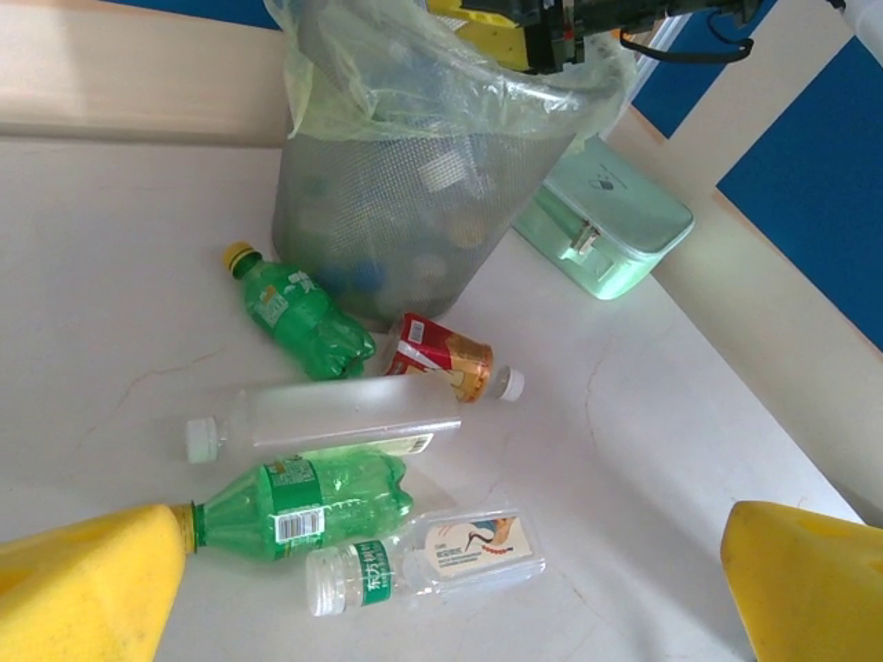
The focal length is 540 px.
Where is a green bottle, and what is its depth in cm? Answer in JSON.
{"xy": [290, 306], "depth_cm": 44.8}
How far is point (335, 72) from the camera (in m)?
0.344
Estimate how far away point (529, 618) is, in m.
0.413
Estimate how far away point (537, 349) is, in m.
0.612
